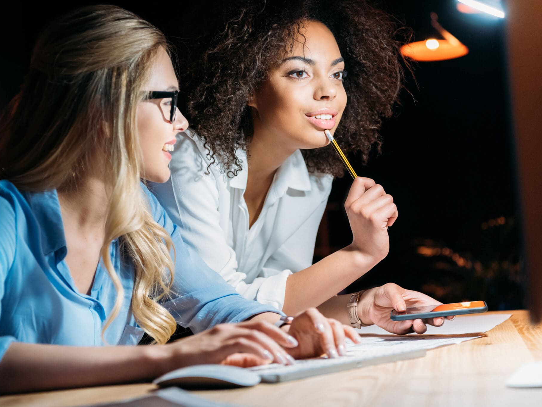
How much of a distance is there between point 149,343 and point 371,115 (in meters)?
1.14

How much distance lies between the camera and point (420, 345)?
3.10 feet

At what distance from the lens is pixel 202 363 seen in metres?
0.74

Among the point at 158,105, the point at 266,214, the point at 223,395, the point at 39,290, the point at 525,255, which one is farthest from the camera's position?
the point at 266,214

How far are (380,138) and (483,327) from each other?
3.65ft

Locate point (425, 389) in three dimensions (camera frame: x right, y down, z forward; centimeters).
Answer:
(18, 22, 65)

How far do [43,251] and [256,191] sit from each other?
973mm

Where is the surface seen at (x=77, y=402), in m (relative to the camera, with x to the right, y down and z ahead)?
(-0.22, 0.23, 0.63)

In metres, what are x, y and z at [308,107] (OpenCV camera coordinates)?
(0.11, -0.27, 1.58)

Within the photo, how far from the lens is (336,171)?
198 centimetres

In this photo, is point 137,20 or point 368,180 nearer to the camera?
point 137,20

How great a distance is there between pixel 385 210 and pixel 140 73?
2.32 feet

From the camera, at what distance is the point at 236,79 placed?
165 cm

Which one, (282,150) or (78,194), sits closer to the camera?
(78,194)

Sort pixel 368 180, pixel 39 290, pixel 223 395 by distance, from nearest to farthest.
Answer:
1. pixel 223 395
2. pixel 39 290
3. pixel 368 180

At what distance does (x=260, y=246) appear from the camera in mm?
1866

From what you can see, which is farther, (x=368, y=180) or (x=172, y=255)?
(x=368, y=180)

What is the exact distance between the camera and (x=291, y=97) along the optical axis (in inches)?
62.1

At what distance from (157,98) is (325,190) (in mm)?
947

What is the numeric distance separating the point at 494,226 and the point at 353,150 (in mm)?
1848

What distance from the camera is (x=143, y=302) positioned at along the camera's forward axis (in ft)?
3.79

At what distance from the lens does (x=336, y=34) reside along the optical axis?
1.83m

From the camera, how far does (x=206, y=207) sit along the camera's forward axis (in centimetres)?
157
